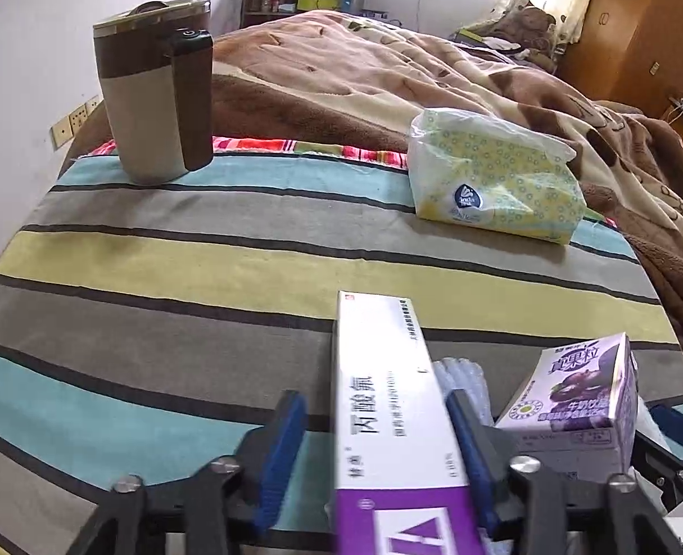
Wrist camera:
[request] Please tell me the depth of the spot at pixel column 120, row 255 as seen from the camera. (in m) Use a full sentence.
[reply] The distance from the camera to the spot at pixel column 120, row 255 is 0.182 m.
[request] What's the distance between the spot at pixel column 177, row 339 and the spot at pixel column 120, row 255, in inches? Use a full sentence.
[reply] A straight line from the spot at pixel column 177, row 339 to the spot at pixel column 120, row 255 would be 3.1 in long.
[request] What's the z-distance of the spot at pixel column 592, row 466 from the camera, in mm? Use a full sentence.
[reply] The spot at pixel column 592, row 466 lies at roughly 81 mm from the camera.
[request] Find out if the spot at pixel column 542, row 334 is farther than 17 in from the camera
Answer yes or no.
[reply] no
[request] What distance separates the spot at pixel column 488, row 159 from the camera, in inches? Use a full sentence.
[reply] Seen from the camera, the spot at pixel column 488, row 159 lies at a depth of 8.8 in.
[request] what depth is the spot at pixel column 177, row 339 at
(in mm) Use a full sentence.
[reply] From where the picture was taken, the spot at pixel column 177, row 339 is about 153 mm away.
